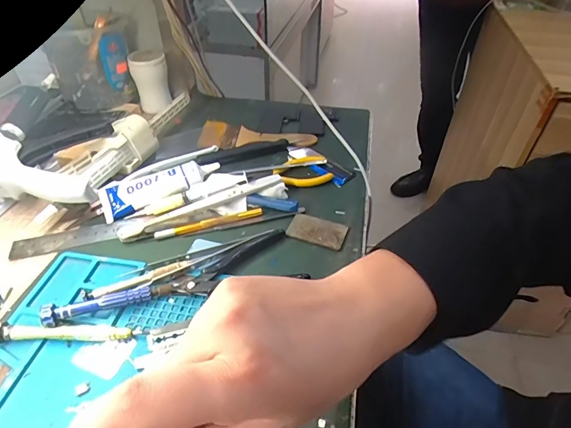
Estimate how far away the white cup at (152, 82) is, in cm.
58.3
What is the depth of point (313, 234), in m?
0.400
